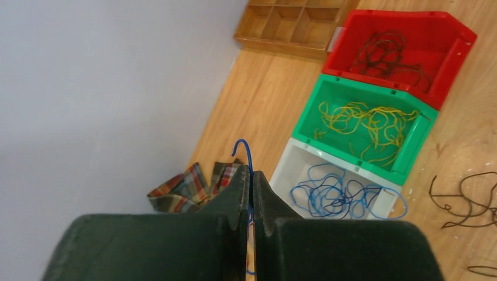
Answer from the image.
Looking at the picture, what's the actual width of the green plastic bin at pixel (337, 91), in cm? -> I'd estimate 12.0 centimetres.
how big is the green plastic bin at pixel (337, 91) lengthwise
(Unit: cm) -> I'd guess 18.2 centimetres.
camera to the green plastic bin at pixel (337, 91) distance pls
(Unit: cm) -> Approximately 44.5 centimetres.
